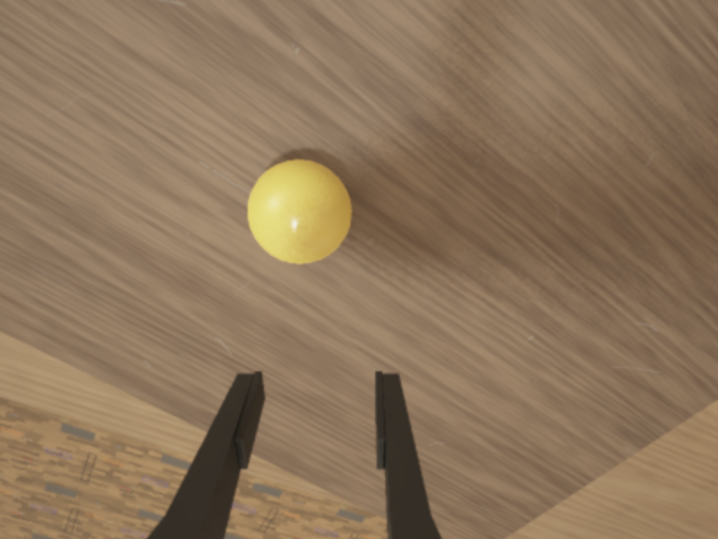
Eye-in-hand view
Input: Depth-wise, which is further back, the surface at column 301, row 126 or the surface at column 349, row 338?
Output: the surface at column 349, row 338
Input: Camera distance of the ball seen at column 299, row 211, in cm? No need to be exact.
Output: 24 centimeters
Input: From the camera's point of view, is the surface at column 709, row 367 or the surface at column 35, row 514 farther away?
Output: the surface at column 35, row 514
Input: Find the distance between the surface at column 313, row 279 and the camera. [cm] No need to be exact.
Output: 33 centimeters
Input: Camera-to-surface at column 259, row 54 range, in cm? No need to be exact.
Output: 26 centimeters
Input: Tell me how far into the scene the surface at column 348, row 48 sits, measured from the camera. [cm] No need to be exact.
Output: 26 centimeters
